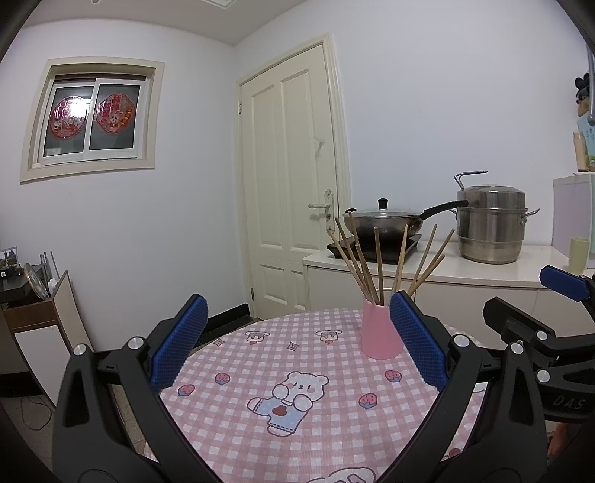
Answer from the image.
Question: How far away from the viewer does the surface at (269, 206) sit? No need to be exact. Reply in plain English.
Answer: The camera sees the surface at (269, 206) at a depth of 1.58 m.

Question: Identify the one closer to the camera: the surface at (161, 300) or the surface at (324, 54). Reply in plain English.
Answer: Comparing the surface at (161, 300) and the surface at (324, 54), the smaller distance from the camera belongs to the surface at (324, 54).

Question: What is the distance between the camera and the surface at (357, 110)? No need to be exact. Reply in plain English.
Answer: The camera depth at the surface at (357, 110) is 1.08 m.

